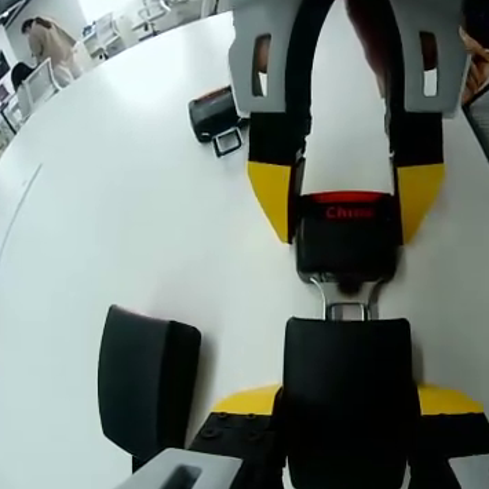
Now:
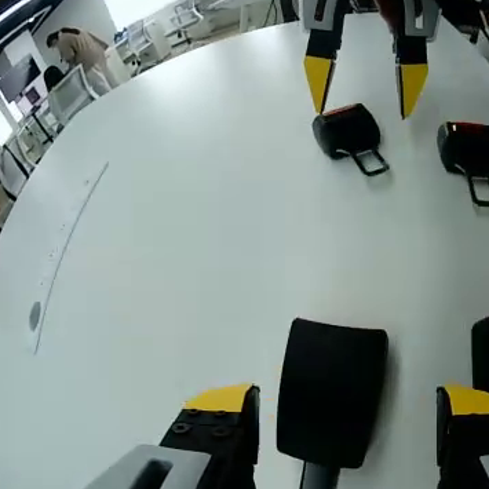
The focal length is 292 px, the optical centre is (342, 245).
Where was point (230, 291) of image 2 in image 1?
[96, 275]
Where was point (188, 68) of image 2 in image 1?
[125, 62]
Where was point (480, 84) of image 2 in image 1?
hidden
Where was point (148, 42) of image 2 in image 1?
[115, 35]
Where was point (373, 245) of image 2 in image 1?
[214, 226]
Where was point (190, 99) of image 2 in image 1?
[115, 94]
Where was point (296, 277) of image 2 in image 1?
[143, 261]
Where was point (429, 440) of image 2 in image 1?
hidden
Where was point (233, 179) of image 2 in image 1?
[120, 169]
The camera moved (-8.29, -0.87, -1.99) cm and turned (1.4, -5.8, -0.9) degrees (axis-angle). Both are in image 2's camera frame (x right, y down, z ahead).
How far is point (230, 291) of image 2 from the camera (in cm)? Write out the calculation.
In image 1: (96, 275)
Lens distortion: too large to triangulate
Depth by eye ≈ 19.0 cm
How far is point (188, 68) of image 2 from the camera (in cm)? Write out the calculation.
In image 1: (125, 62)
Lens distortion: too large to triangulate
Depth by eye ≈ 46.2 cm
